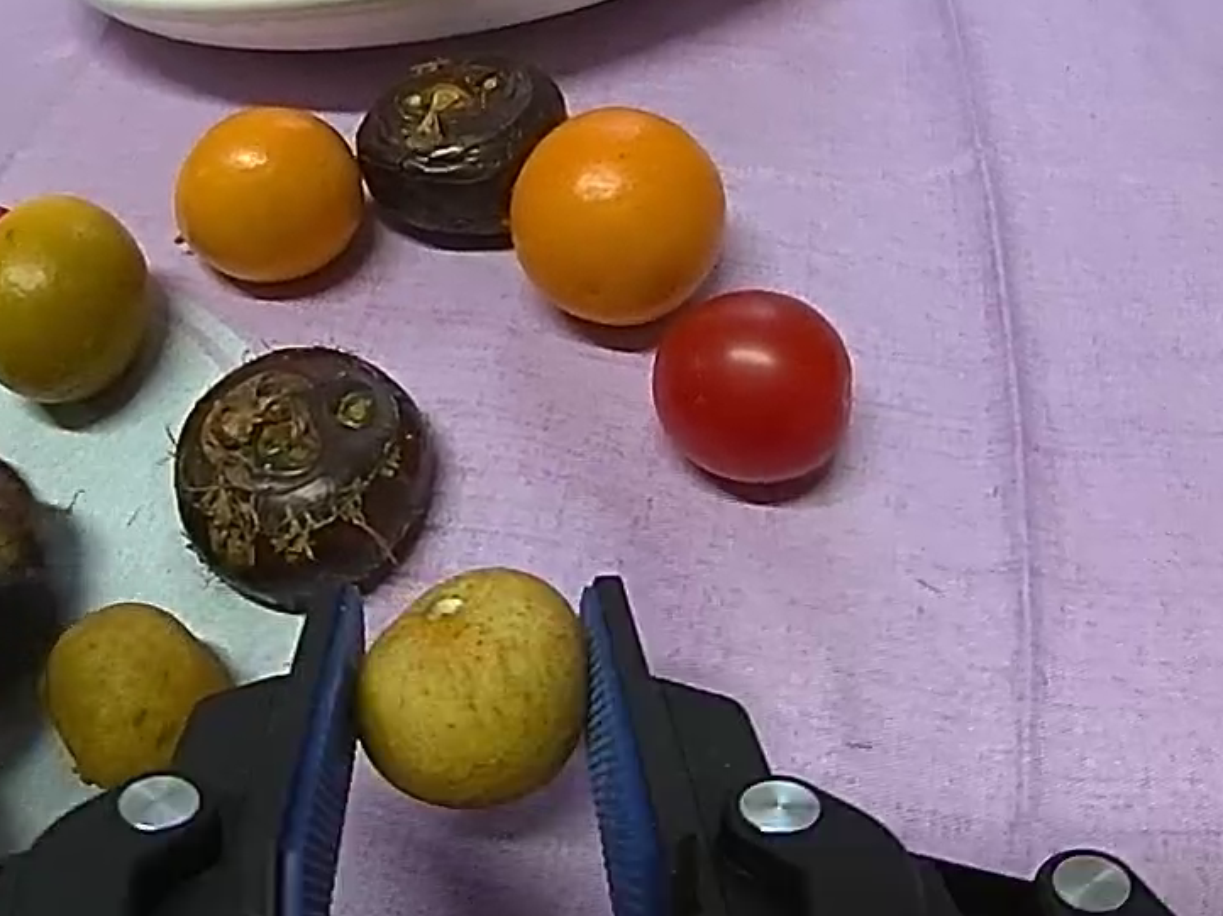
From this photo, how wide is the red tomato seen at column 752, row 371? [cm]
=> 3.0 cm.
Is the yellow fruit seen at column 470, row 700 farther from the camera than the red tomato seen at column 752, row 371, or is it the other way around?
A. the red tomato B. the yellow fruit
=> A
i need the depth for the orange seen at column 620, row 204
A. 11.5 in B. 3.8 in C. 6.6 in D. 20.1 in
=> C
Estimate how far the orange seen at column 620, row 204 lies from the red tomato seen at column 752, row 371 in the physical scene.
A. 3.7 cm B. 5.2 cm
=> A
